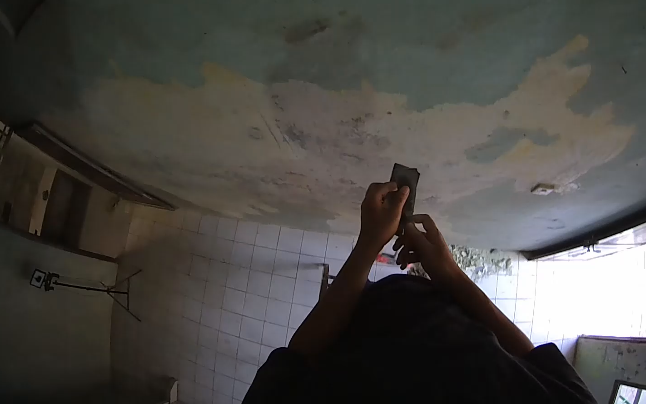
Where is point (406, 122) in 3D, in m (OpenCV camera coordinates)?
(0.210, -0.201, 0.665)

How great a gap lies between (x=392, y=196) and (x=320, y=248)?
1.813 metres

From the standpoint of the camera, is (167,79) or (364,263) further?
(167,79)

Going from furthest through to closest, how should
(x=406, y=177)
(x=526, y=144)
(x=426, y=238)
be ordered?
(x=526, y=144), (x=406, y=177), (x=426, y=238)

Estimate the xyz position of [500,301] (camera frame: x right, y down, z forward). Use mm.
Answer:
(1468, 857, 1893)

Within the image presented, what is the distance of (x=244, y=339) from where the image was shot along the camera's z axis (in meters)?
2.150

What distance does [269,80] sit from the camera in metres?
0.600

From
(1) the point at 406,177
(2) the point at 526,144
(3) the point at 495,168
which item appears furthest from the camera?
(3) the point at 495,168

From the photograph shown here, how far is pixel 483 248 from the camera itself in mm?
2016

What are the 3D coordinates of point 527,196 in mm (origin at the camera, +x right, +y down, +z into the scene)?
(838, -16, 930)

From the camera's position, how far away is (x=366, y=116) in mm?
682

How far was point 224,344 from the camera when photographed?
2.166 meters

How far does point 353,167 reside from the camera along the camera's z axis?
3.305 feet

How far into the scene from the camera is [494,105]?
511 mm

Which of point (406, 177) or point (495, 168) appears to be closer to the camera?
point (406, 177)

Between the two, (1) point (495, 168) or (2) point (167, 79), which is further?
(1) point (495, 168)

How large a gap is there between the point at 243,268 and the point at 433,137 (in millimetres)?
2118

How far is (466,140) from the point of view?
26.42 inches

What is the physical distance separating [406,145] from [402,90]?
0.826 ft

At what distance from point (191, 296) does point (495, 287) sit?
2.739 metres

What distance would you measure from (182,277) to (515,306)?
3.073 m

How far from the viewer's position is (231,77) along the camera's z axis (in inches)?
24.00

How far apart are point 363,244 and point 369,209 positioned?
0.063 meters
